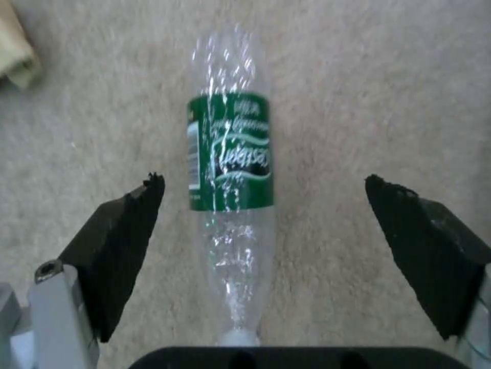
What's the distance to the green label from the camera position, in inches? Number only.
5.5
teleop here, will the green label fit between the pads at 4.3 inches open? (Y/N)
Y
